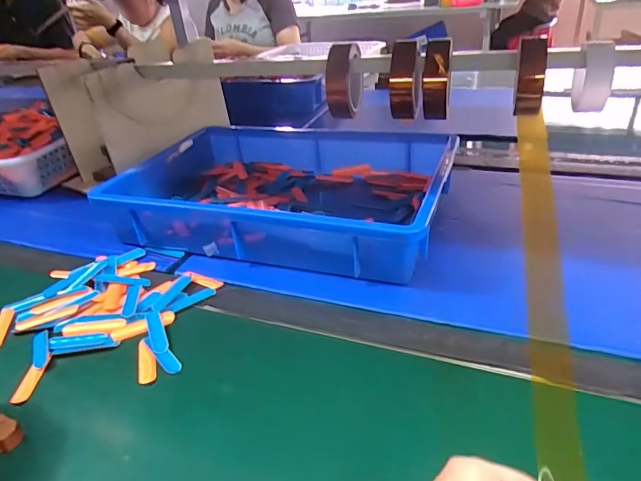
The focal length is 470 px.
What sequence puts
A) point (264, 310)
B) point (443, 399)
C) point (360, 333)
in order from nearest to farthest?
point (443, 399) < point (360, 333) < point (264, 310)

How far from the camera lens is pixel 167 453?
0.357 metres

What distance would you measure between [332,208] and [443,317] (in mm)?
262

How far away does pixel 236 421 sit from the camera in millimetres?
370

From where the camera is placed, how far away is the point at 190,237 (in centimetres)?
64.0

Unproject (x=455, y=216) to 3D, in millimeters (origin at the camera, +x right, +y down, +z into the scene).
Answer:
(185, -32, 643)

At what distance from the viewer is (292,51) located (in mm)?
1556

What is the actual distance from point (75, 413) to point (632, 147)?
2.939 ft

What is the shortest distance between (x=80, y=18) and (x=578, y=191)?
1.812m

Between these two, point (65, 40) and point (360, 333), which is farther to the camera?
point (65, 40)

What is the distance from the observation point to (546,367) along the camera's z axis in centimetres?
31.7

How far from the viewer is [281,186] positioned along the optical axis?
75.1 centimetres

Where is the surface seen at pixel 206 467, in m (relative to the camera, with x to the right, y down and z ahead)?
(-0.084, 0.168, 0.345)

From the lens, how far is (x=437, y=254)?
576mm

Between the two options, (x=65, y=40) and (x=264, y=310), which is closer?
(x=264, y=310)

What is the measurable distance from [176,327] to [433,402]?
264mm

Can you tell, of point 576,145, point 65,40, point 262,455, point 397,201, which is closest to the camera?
point 262,455

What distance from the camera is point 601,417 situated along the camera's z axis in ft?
1.084

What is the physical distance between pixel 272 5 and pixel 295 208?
140.2 cm

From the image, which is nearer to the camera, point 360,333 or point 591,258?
point 360,333

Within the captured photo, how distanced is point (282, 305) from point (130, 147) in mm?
425

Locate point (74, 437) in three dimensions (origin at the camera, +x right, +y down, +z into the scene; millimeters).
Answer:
(-200, 159, 379)

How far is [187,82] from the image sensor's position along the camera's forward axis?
80.5cm
